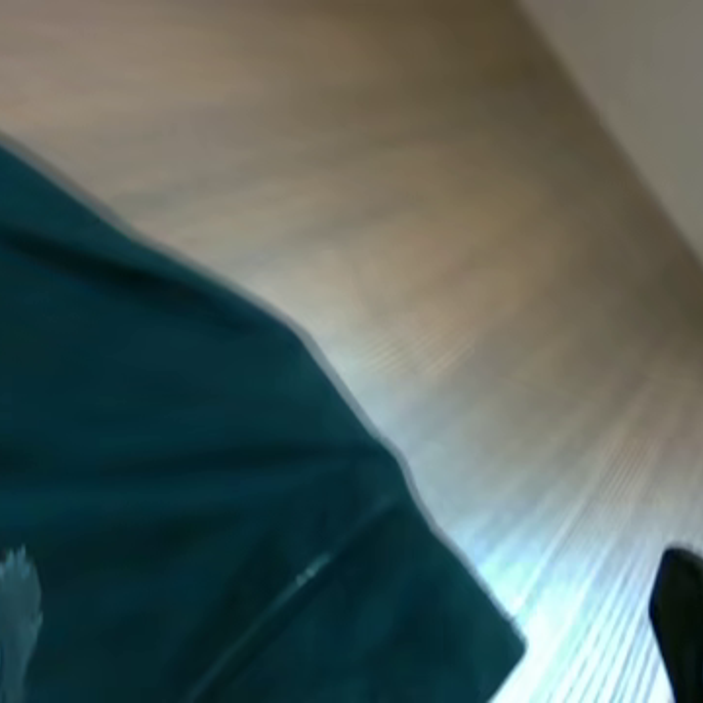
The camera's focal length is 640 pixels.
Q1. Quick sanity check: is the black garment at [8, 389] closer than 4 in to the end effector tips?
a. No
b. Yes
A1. a. No

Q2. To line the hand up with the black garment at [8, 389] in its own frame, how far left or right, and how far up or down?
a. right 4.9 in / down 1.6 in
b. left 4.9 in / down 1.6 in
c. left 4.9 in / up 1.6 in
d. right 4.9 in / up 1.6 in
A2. b. left 4.9 in / down 1.6 in

